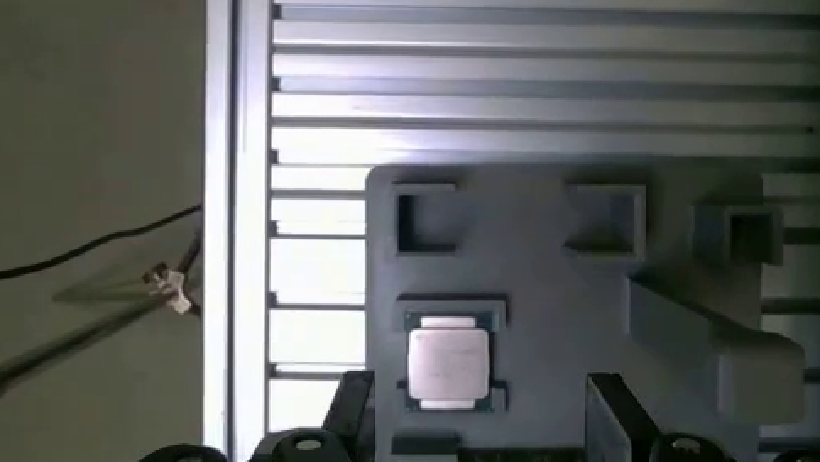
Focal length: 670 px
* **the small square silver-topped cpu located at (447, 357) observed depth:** 35 cm
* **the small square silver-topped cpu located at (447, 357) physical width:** 4 cm
